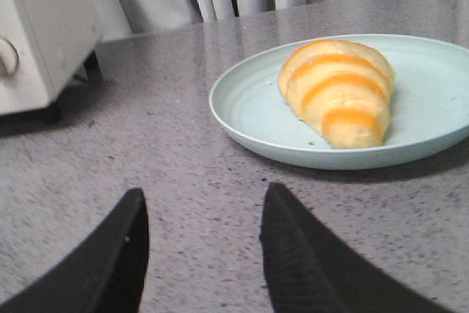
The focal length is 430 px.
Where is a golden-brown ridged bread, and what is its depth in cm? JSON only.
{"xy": [336, 82], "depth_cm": 28.9}
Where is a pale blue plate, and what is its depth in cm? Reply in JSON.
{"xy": [440, 95], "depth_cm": 32.0}
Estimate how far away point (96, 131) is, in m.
0.383
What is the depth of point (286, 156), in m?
0.259
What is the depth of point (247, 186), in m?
0.271
